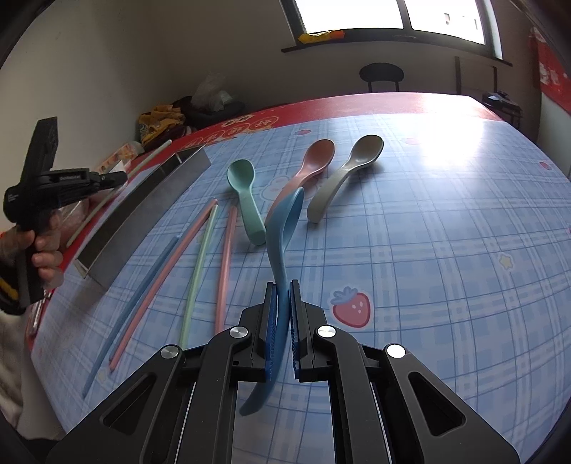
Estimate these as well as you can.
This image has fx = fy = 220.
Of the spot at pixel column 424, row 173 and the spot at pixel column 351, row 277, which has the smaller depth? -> The spot at pixel column 351, row 277
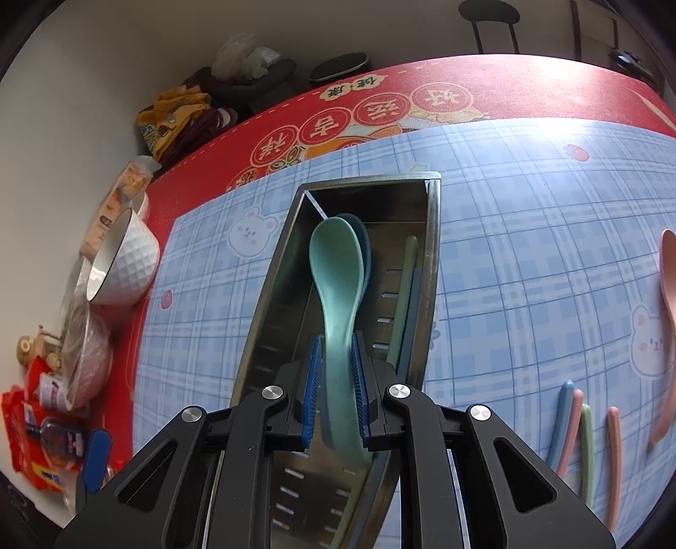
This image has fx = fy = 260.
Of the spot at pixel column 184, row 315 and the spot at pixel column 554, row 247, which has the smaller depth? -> The spot at pixel column 554, row 247
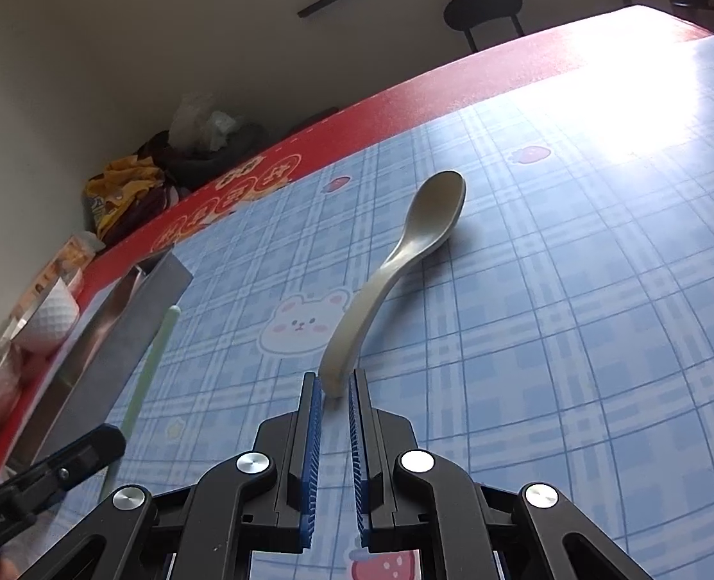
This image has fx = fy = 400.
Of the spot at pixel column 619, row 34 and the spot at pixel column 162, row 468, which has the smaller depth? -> The spot at pixel column 162, row 468
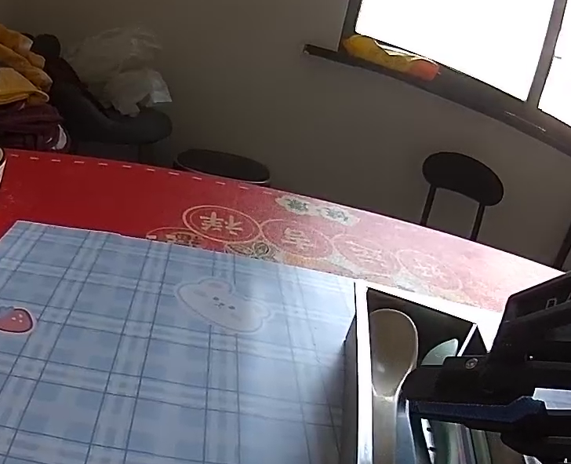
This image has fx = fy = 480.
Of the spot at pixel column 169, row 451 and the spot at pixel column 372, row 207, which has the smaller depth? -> The spot at pixel column 169, row 451
